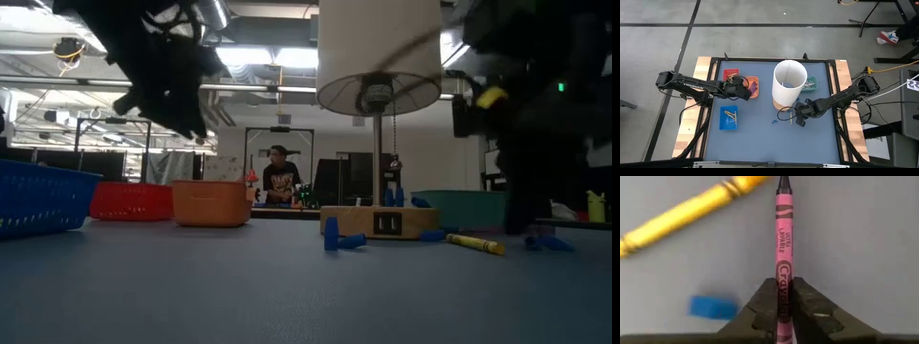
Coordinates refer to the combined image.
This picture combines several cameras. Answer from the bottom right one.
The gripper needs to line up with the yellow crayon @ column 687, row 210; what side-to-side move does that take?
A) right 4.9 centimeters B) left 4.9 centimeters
B)
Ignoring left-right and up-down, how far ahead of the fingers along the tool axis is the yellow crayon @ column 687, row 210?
1.7 centimeters
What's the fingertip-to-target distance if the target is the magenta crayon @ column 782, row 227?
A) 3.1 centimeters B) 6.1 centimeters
A)
